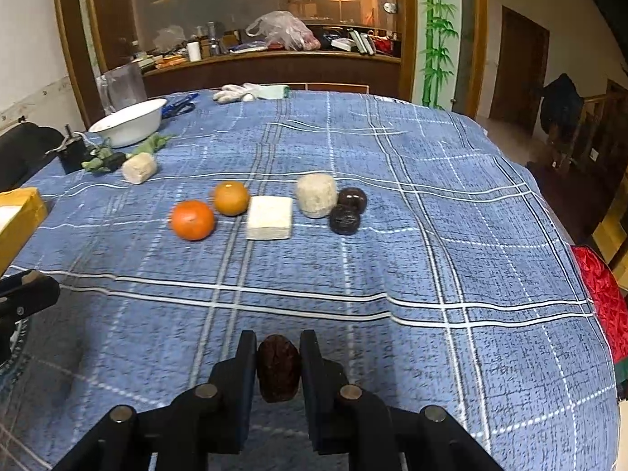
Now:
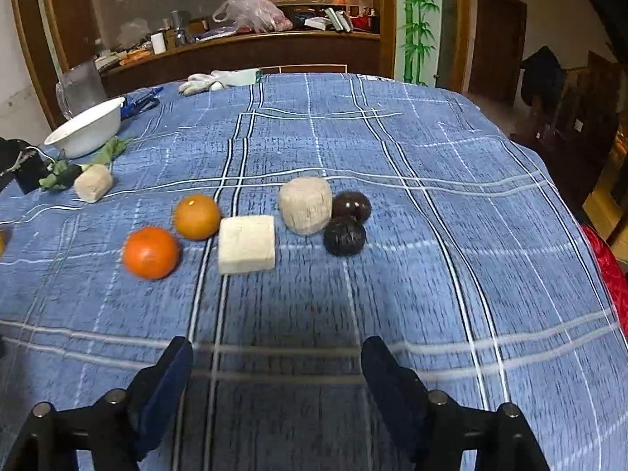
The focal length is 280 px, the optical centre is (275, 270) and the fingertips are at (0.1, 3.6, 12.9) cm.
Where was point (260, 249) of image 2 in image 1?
[280, 221]
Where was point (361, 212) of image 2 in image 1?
[359, 203]
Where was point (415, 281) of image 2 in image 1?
[398, 255]
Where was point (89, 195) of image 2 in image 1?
[135, 177]
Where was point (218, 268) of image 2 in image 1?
[246, 235]
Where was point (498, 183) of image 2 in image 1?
[485, 192]
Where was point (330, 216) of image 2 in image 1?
[334, 204]
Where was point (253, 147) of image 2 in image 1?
[278, 152]
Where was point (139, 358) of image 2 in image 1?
[175, 295]
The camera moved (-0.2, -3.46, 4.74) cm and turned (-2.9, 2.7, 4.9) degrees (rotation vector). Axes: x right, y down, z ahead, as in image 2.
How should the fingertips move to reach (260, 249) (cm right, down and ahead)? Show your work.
In image 1: (280, 221)
Lens distortion: small
Corrected for the turn = (280, 221) rotated by (2.9, -2.7, -4.9) degrees = (262, 207)
Shift in y = 207 - 249 = -42 px
Pixels from centre = 207 - 270 = -63 px
Depth = (focal length * move down - pixels from centre * move ahead) / shift = (280 * (-3.46) - (-63) * 4.74) / (-42) = (-968.8 - (-298.62)) / (-42) = -670.18 / (-42) = 16.0 cm
Right of the camera = (x - centre x) * depth / focal length = (260 - 275) * 16.0 / 280 = -0.9 cm
Down from the camera = (y - centre y) * depth / focal length = (249 - 270) * 16.0 / 280 = -1.2 cm
Offset = (right, down, depth) - fingertips = (-0.9, -1.2, 16.0) - (0.1, 3.6, 12.9) = (-1.0, -4.8, 3.1) cm
Between the fingers? no
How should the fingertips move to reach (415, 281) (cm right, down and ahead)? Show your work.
In image 1: (398, 255)
Lens distortion: large, but it mostly cancels out here
Corrected for the turn = (398, 255) rotated by (2.9, -2.7, -4.9) degrees = (381, 231)
Shift in y = 231 - 281 = -50 px
Pixels from centre = 231 - 270 = -39 px
Depth = (focal length * move down - pixels from centre * move ahead) / shift = (280 * (-3.46) - (-39) * 4.74) / (-50) = (-968.8 - (-184.86)) / (-50) = -783.94 / (-50) = 15.7 cm
Right of the camera: about 8.6 cm
Down from the camera: about 0.7 cm
Offset = (right, down, depth) - fingertips = (8.6, 0.7, 15.7) - (0.1, 3.6, 12.9) = (8.5, -2.9, 2.8) cm
Between the fingers? no
